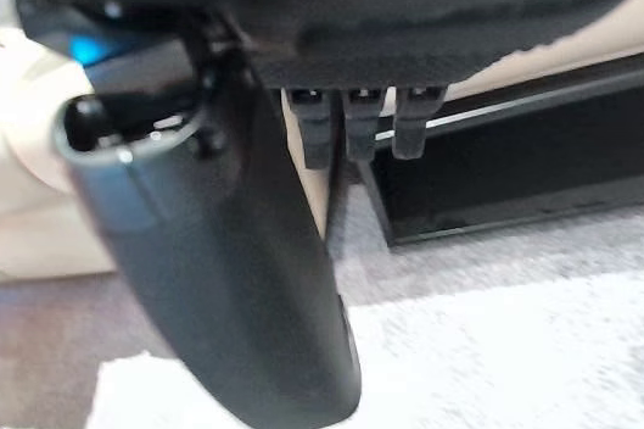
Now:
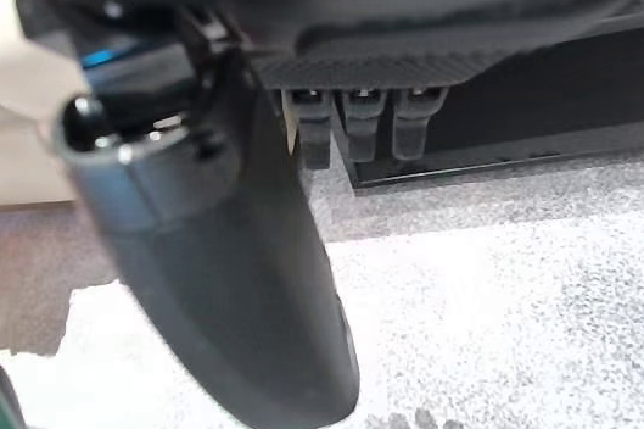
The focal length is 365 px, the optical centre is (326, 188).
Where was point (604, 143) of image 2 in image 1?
out of view
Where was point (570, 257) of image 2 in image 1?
[634, 315]
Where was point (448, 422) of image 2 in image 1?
out of view
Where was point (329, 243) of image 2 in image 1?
[364, 306]
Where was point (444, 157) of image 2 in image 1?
[483, 212]
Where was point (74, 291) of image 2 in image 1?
[103, 365]
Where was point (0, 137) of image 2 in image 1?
[43, 212]
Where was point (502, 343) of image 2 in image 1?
[571, 418]
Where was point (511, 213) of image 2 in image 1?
[562, 268]
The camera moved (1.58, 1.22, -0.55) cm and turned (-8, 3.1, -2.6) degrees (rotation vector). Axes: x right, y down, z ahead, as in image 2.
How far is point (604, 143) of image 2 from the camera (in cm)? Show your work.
Same point in image 1: out of view, so can't triangulate
Estimated depth ≈ 43.2 cm
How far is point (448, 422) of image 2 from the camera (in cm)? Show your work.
Same point in image 1: out of view, so can't triangulate
Estimated depth ≈ 35.1 cm
